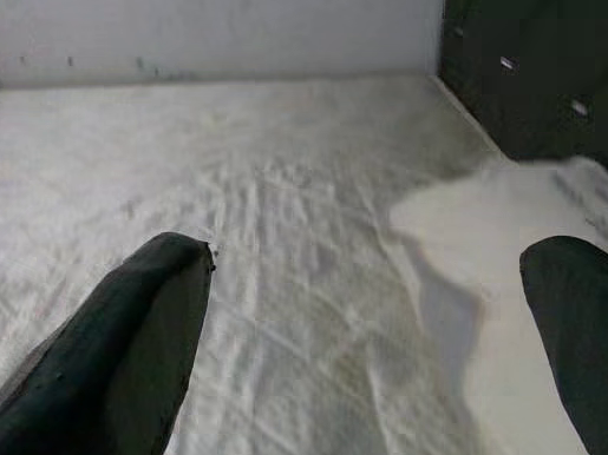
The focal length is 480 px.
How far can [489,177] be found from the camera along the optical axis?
0.633 meters

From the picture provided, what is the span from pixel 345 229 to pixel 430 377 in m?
0.304

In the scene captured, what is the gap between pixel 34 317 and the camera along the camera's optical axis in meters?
0.675

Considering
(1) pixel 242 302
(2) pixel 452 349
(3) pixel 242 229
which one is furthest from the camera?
(3) pixel 242 229

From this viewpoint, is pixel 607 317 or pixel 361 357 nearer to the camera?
pixel 607 317

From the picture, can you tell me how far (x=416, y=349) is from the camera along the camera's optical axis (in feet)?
1.978

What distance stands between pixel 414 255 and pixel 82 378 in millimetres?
567

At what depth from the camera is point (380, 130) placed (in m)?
1.087

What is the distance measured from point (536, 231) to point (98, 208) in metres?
0.725

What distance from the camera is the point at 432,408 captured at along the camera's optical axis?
0.537m

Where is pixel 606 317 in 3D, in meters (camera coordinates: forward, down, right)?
(0.075, 0.014, 0.048)

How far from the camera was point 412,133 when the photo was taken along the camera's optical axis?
3.507ft

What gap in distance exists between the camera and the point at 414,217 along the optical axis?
0.648 meters

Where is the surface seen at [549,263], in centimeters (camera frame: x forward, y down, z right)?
(9.4, 0.7, 4.9)

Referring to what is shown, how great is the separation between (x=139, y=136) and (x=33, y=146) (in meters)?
0.228

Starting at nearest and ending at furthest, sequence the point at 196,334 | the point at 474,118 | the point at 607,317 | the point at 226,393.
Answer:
1. the point at 607,317
2. the point at 196,334
3. the point at 226,393
4. the point at 474,118

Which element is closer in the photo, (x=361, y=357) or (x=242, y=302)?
(x=361, y=357)

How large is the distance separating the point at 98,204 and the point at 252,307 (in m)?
0.405

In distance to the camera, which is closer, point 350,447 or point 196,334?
point 196,334

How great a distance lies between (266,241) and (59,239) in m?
0.341

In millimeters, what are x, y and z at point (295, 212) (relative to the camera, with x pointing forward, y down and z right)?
(847, -25, -14)

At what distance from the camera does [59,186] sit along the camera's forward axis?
3.121ft

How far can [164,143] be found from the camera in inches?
42.64
